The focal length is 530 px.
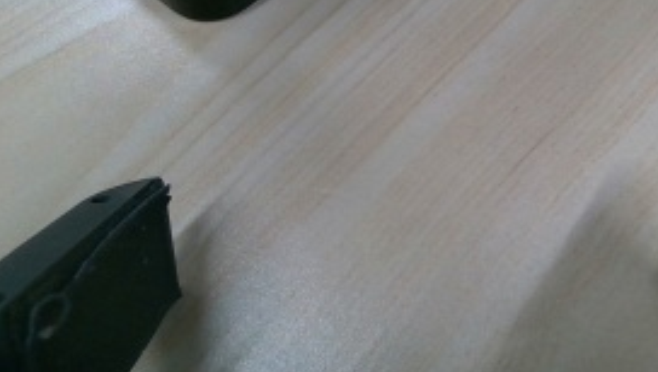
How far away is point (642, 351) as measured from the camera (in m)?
0.089

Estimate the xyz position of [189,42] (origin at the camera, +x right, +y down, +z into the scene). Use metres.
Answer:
(-0.032, -0.034, 0.125)

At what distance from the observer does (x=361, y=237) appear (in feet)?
0.336

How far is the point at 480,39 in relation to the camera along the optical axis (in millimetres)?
119

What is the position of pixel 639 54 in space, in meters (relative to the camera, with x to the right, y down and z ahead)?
(0.072, -0.031, 0.115)

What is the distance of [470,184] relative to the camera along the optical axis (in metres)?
0.105

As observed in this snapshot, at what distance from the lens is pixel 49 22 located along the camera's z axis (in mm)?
130

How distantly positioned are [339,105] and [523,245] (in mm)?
48

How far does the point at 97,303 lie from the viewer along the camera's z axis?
0.224 feet

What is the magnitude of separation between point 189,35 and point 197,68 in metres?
0.010

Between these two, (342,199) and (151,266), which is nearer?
(151,266)

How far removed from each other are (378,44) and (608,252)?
67 mm

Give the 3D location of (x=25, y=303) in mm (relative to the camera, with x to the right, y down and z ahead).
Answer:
(-32, 12, 58)

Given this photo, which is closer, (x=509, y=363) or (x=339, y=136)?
(x=509, y=363)

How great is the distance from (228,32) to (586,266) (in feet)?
0.307

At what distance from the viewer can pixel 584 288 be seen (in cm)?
9.5

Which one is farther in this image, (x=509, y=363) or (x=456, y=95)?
(x=456, y=95)

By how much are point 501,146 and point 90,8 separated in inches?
4.06

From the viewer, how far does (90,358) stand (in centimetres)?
6.8

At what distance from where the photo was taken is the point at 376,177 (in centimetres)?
10.7

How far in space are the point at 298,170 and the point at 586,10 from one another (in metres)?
0.080
